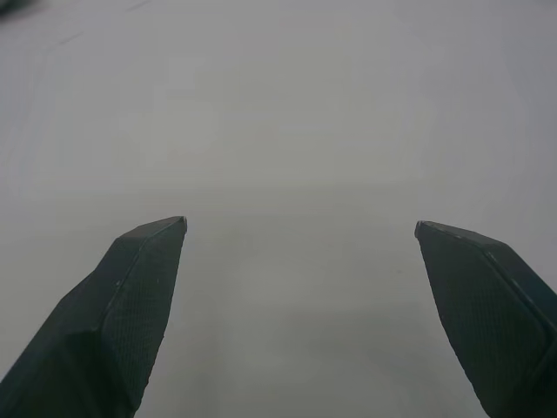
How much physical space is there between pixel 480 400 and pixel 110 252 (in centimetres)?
8.2

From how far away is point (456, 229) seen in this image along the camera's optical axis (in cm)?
9.2

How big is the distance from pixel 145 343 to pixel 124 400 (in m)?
0.01

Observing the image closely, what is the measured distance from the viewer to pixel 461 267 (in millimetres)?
78

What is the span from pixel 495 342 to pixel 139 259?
0.07 metres

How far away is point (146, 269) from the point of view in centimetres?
7.1

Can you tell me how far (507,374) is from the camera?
6.2 centimetres

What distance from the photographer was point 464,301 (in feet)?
0.25

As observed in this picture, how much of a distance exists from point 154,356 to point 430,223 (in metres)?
0.08

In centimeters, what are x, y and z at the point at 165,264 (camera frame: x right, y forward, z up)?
(-2.8, 8.5, -1.3)

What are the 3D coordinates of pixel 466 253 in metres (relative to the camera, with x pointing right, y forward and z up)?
(0.042, 0.076, -0.010)

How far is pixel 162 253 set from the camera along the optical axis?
0.08m

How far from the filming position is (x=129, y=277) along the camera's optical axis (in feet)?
0.21

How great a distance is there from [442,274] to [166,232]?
0.07 meters

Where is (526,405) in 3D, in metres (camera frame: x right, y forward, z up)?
(0.043, 0.058, -0.034)

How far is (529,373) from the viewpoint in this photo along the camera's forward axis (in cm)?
5.8

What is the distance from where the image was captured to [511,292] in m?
0.06
